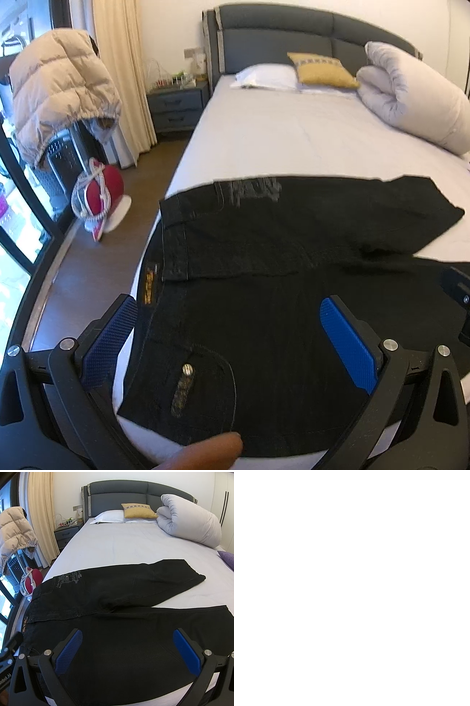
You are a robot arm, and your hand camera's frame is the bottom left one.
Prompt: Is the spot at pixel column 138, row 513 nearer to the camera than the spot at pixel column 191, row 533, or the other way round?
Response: The spot at pixel column 191, row 533

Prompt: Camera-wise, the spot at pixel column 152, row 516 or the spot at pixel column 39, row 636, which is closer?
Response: The spot at pixel column 39, row 636

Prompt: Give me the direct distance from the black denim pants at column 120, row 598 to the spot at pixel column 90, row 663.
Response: 195 mm

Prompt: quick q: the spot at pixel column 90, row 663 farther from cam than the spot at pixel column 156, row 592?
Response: Nope

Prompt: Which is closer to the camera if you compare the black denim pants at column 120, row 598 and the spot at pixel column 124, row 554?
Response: The black denim pants at column 120, row 598

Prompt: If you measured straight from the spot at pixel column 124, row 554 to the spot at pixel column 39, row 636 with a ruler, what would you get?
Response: 508 mm

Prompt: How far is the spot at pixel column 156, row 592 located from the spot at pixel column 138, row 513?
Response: 1202 mm

